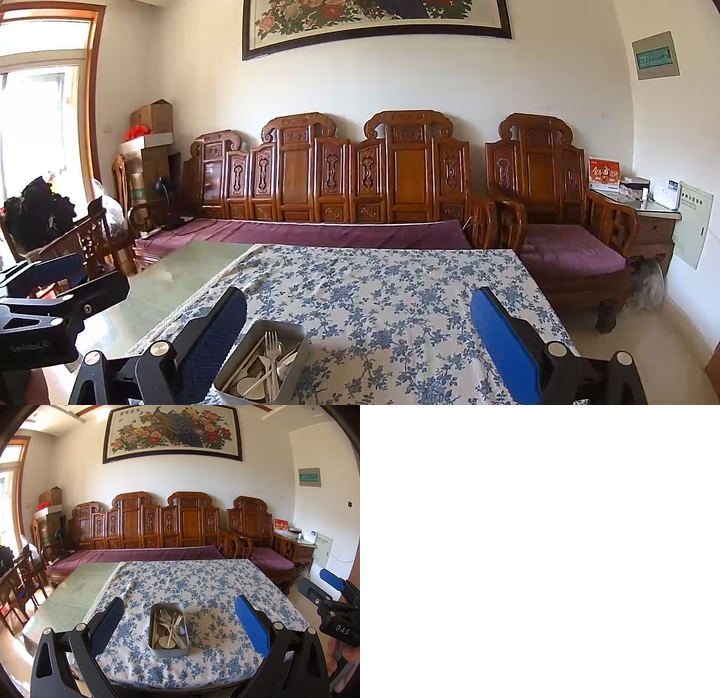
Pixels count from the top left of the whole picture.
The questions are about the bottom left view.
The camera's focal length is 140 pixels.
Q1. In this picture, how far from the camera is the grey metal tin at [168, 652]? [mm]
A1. 330 millimeters.

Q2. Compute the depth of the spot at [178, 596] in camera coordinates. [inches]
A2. 25.0 inches.

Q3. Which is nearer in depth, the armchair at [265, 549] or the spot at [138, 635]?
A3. The spot at [138, 635].

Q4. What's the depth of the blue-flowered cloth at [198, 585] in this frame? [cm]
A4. 70.9 centimeters.

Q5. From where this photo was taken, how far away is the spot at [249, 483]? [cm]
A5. 144.4 centimeters.

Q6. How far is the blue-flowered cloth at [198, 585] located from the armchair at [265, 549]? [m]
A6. 1.288 meters.

